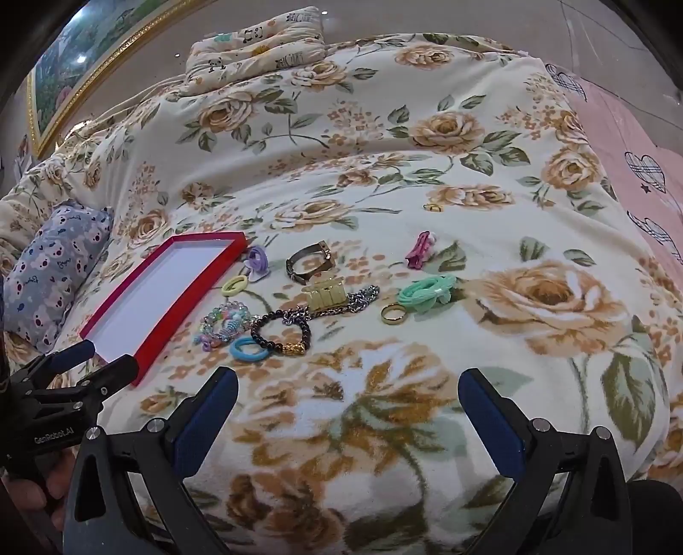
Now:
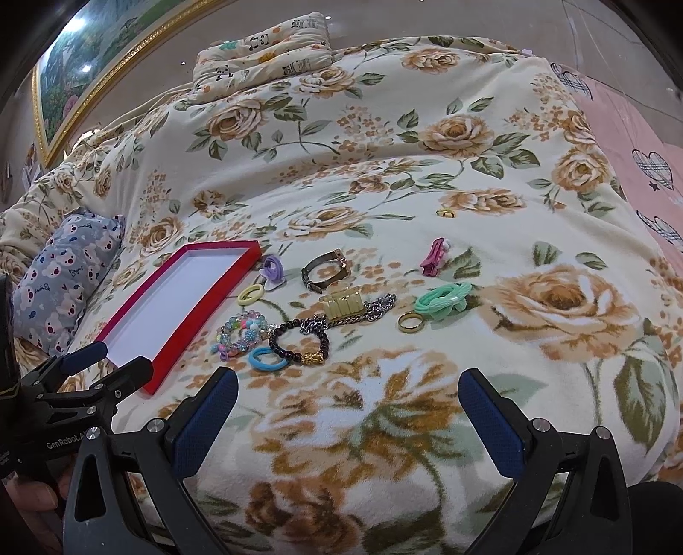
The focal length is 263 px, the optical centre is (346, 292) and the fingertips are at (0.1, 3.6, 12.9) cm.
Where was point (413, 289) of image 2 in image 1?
[397, 281]
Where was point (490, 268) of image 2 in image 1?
[476, 262]
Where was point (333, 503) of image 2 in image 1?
[313, 497]
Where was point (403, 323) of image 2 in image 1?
[386, 314]
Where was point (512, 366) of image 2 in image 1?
[497, 359]
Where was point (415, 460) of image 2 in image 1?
[396, 453]
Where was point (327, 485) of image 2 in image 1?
[307, 478]
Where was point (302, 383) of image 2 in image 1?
[283, 374]
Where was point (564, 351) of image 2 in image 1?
[551, 346]
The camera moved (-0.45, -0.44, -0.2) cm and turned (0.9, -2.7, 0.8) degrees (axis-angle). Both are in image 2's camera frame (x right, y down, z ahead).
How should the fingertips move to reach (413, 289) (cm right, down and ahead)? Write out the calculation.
In image 1: (397, 281)
Lens distortion: small
With the camera's turn undone = (397, 281) rotated by (-0.9, 2.7, -0.8) degrees = (410, 284)
Disparity in y = 284 − 289 = -5 px, too small to triangulate
Depth by eye ≈ 25.1 cm
Right of the camera = (x − centre x) × depth / focal length = (413 − 346) × 25.1 / 263 = 6.4 cm
Down from the camera = (y − centre y) × depth / focal length = (289 − 292) × 25.1 / 263 = -0.3 cm
Offset = (right, down, depth) − fingertips = (6.4, -0.3, 25.1) − (0.1, 3.6, 12.9) = (6.3, -3.9, 12.2) cm
If I closed now, would that point be between the fingertips? no
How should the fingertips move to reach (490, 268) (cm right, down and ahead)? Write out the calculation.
In image 1: (476, 262)
Lens distortion: too large to triangulate
Depth by eye ≈ 24.5 cm
Right of the camera ≈ 15.0 cm
Down from the camera ≈ -2.5 cm
Offset = (right, down, depth) − fingertips = (15.0, -2.5, 24.5) − (0.1, 3.6, 12.9) = (14.9, -6.1, 11.6) cm
If I closed now, would that point be between the fingertips? no
